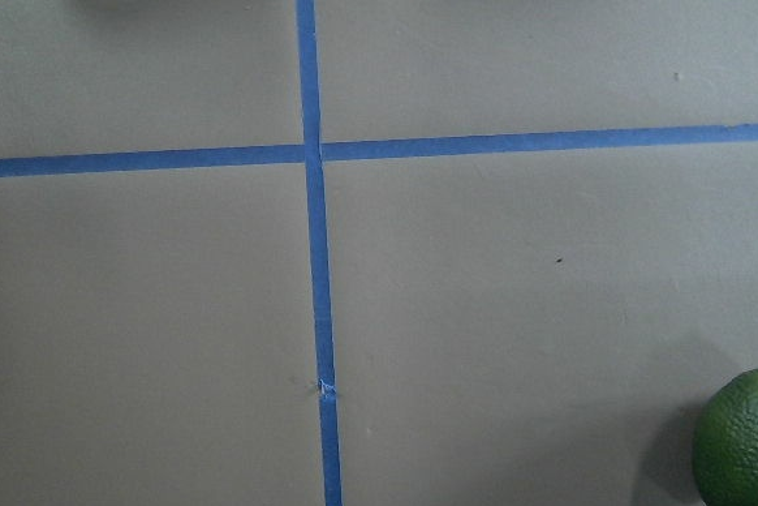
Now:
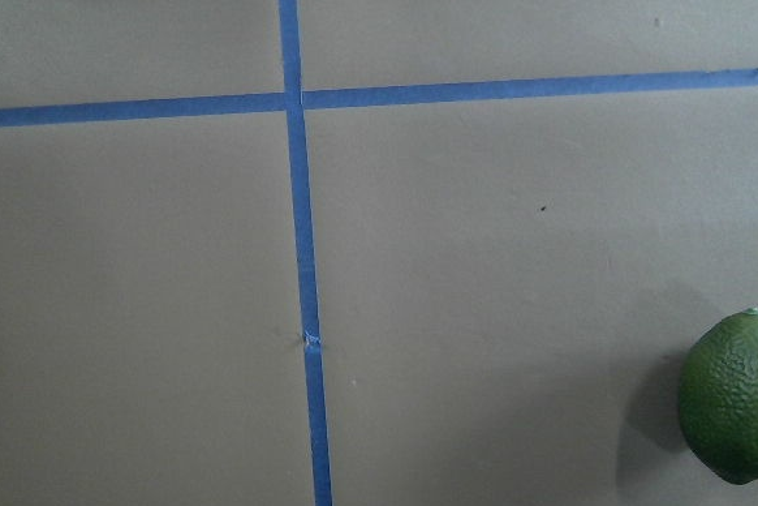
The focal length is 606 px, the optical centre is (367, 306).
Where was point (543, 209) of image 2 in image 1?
[560, 261]
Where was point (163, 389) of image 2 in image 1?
[179, 435]
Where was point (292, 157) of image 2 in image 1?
[310, 207]
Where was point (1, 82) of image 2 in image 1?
[24, 132]
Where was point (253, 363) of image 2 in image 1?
[268, 410]
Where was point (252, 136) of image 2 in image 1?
[270, 186]
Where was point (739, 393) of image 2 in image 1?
[755, 453]
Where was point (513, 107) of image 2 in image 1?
[531, 160]
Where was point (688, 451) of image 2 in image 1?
[701, 503]
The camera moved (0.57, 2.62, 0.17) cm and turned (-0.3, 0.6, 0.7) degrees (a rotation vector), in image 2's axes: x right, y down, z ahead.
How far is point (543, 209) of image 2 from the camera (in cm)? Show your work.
Same point in image 1: (560, 261)
Lens distortion: small
Without the rotation = (560, 261) rotated by (0.3, -0.6, -0.7) degrees = (553, 256)
Shift in y = 256 - 209 = 47 px
Pixels from centre = 256 - 306 = -50 px
Depth = (focal length * move down - pixels from centre * move ahead) / shift = (606 * 2.62 - (-50) * 0.17) / 47 = (1587.72 - (-8.5)) / 47 = 1596.22 / 47 = 34.0 cm
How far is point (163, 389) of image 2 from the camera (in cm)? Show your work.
Same point in image 1: (179, 435)
Lens distortion: small
Without the rotation = (179, 435) rotated by (0.3, -0.6, -0.7) degrees = (174, 434)
Shift in y = 434 - 389 = 45 px
Pixels from centre = 434 - 306 = 128 px
Depth = (focal length * move down - pixels from centre * move ahead) / shift = (606 * 2.62 - 128 * 0.17) / 45 = (1587.72 - 21.76) / 45 = 1565.96 / 45 = 34.8 cm
